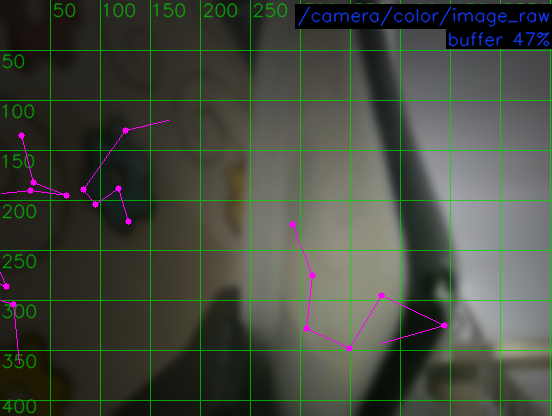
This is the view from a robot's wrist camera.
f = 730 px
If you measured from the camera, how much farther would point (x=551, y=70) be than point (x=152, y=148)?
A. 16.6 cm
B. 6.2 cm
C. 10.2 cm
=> A.
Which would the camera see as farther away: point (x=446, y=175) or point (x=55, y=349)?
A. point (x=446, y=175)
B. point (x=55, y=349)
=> A.
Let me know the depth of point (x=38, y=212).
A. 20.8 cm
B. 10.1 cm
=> A.
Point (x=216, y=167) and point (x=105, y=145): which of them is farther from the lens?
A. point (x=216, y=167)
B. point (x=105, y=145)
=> A.
